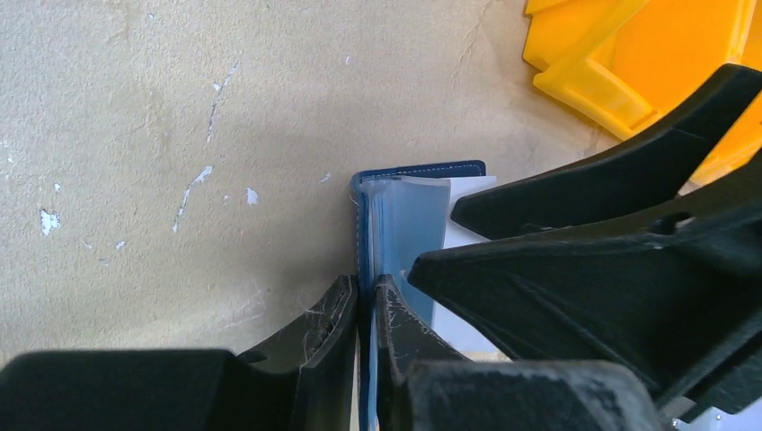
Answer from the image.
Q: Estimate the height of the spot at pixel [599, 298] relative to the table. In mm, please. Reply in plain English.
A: It's 122 millimeters up.
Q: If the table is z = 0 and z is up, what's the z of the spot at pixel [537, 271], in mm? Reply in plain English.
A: Its height is 108 millimeters.
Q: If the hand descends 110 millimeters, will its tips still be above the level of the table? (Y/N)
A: N
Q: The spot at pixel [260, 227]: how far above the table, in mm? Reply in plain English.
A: It's 0 millimeters up.
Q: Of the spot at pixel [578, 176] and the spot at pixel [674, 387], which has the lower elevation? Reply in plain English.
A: The spot at pixel [578, 176] is lower.
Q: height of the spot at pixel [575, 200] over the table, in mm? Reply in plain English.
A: It's 84 millimeters up.
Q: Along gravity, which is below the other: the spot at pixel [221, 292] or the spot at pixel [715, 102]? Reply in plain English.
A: The spot at pixel [221, 292] is lower.
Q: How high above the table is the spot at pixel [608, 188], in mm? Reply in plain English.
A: Its height is 95 millimeters.
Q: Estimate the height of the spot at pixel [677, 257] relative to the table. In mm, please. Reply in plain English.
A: Its height is 139 millimeters.
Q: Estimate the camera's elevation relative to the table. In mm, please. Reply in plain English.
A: It's 178 millimeters up.
